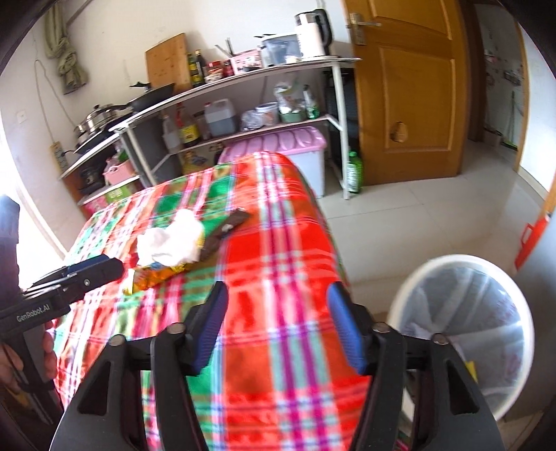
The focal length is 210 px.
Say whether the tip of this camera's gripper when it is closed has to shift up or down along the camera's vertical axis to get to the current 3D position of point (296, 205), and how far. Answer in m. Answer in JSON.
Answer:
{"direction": "up", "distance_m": 0.076}

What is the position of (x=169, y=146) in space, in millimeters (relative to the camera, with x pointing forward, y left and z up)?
(1112, 651, 529)

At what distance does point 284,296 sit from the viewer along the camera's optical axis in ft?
0.63

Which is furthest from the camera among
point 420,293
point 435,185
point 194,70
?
point 435,185

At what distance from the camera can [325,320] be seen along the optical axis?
16.8 centimetres

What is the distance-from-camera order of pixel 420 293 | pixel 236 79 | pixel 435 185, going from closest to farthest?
pixel 420 293, pixel 236 79, pixel 435 185

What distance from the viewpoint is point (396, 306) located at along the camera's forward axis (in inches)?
7.97

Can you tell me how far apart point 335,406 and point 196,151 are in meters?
1.40

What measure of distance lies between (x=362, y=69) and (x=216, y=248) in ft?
3.37

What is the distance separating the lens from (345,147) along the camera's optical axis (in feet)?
2.99

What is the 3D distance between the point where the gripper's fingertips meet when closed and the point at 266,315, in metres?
0.07

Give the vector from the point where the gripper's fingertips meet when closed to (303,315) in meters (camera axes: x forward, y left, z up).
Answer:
(0.045, -0.022, -0.034)

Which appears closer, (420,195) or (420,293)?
(420,293)

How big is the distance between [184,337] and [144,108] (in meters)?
1.15

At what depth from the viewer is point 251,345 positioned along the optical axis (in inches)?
6.43

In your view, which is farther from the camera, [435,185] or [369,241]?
[435,185]

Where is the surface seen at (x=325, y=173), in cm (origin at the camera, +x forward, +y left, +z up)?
(131.5, -31.4, 38.3)

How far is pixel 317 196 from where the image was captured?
1.13 m

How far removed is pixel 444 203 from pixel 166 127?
1.67 metres

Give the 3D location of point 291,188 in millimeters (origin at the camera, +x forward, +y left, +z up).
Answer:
(327, -23, 70)

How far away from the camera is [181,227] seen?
236 millimetres

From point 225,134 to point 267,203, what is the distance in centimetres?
101.5

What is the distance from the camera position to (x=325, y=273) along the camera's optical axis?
0.21m

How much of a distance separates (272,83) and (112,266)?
1.31 m

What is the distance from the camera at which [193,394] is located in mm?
133

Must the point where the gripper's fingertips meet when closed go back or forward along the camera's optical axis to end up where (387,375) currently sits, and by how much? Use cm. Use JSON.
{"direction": "back", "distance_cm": 8.0}

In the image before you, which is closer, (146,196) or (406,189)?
(146,196)
